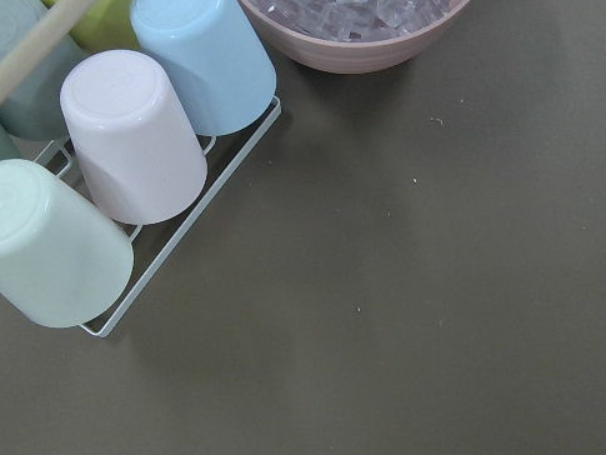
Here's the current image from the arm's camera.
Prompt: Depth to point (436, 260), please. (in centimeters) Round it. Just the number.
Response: 44

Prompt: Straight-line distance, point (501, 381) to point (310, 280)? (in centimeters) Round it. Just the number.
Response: 15

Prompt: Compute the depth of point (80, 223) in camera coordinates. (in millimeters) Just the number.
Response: 309

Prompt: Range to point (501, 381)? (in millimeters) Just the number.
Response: 408

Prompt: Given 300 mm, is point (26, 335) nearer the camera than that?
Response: No.

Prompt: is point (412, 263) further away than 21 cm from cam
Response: Yes.

